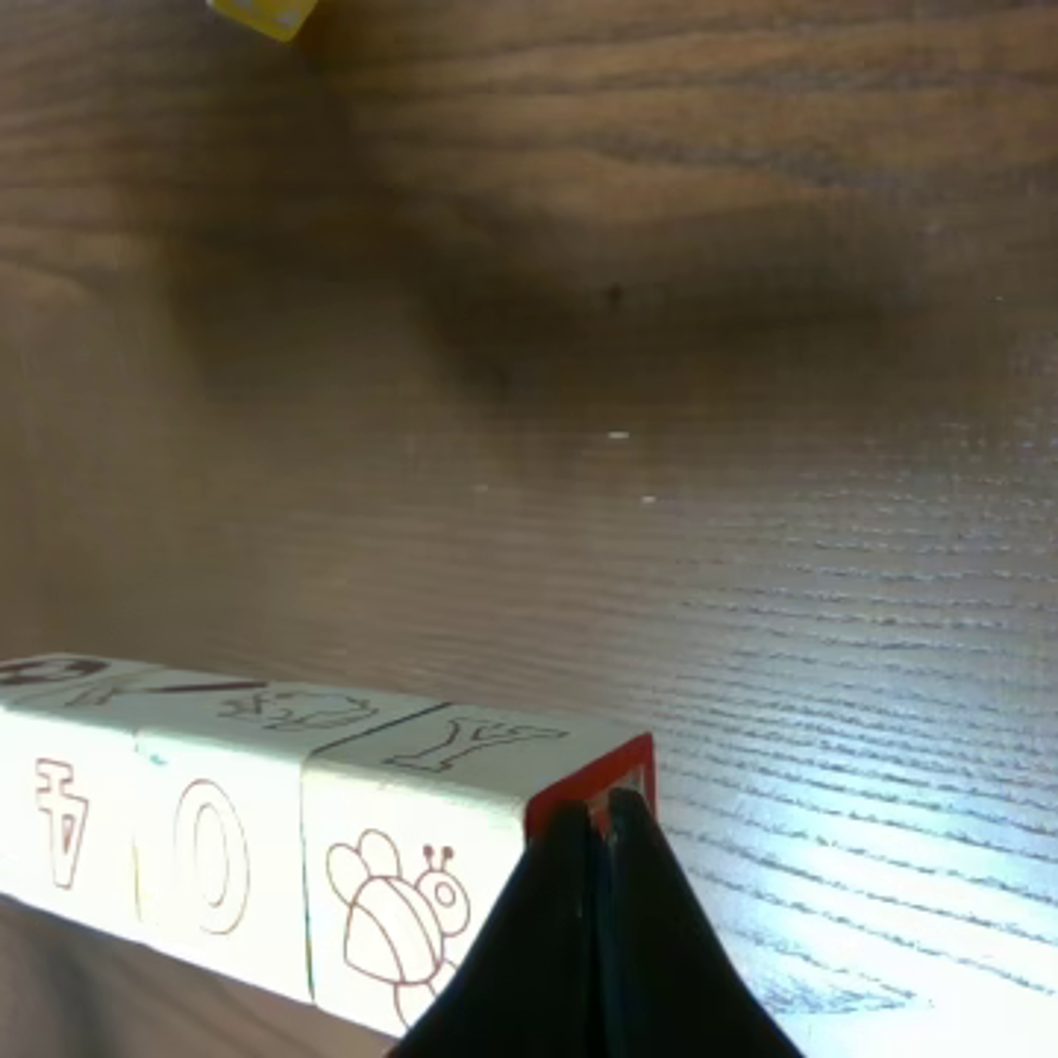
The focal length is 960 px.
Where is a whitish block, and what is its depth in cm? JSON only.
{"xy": [218, 833], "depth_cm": 11.3}
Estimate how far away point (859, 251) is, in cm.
20.4
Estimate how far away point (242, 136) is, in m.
0.293
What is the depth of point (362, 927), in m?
0.103
